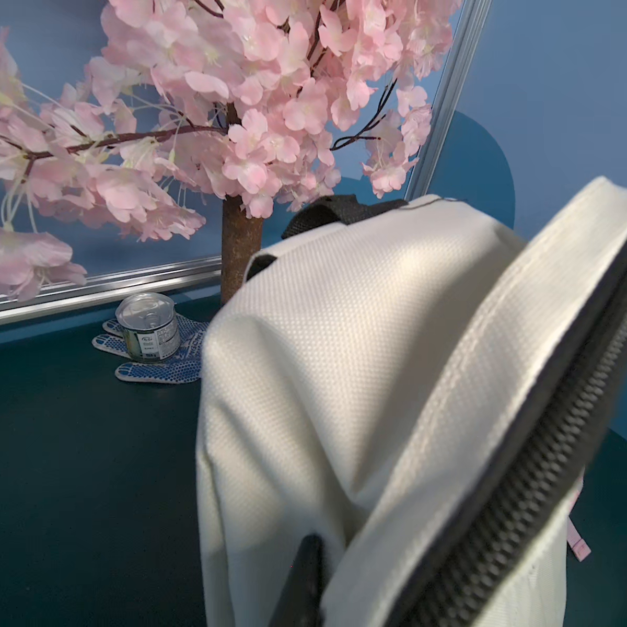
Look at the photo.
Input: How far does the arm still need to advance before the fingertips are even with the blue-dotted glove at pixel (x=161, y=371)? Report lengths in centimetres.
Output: 33.0 cm
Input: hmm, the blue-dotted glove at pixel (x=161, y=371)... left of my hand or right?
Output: Left
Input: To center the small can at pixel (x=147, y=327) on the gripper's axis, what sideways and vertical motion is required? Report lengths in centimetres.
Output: Left: 24.5 cm, then down: 11.2 cm
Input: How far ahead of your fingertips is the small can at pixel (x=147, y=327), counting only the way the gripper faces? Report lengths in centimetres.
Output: 34.2 cm
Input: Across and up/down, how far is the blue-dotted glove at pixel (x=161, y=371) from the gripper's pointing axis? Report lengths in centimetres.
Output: Left: 23.4 cm, then down: 16.6 cm
